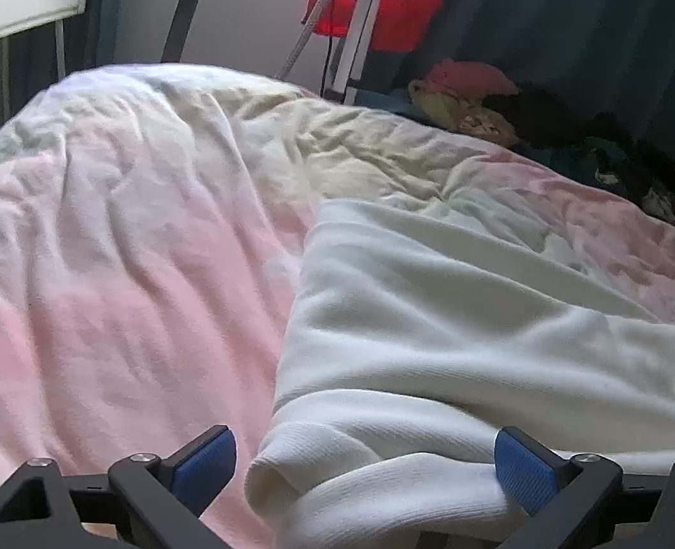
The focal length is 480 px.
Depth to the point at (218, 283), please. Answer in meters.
0.318 m
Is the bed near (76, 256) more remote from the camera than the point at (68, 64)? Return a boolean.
false
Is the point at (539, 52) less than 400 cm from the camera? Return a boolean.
true
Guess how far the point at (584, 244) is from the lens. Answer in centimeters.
52.9 cm
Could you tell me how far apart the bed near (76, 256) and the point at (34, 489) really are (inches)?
9.8 in
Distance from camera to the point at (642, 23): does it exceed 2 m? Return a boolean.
false
